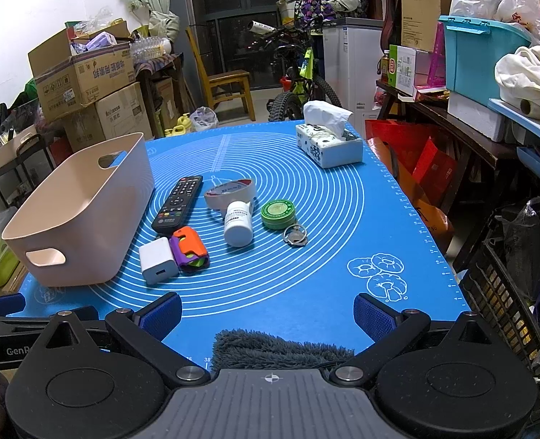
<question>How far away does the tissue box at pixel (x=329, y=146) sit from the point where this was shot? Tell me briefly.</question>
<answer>Measured from the camera, the tissue box at pixel (x=329, y=146) is 47.7 centimeters away.</answer>
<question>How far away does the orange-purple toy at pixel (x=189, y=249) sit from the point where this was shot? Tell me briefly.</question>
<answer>Measured from the camera, the orange-purple toy at pixel (x=189, y=249) is 33.7 centimeters away.</answer>
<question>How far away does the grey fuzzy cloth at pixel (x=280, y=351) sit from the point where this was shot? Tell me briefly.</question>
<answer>Measured from the camera, the grey fuzzy cloth at pixel (x=280, y=351) is 22.6 centimeters away.</answer>
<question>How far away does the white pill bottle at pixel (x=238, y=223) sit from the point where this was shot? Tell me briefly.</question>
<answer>Measured from the camera, the white pill bottle at pixel (x=238, y=223) is 34.1 centimeters away.</answer>
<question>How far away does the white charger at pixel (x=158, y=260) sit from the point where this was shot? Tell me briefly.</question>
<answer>Measured from the camera, the white charger at pixel (x=158, y=260) is 31.5 centimeters away.</answer>
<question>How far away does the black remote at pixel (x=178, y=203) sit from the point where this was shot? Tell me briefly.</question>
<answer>Measured from the camera, the black remote at pixel (x=178, y=203) is 42.4 centimeters away.</answer>
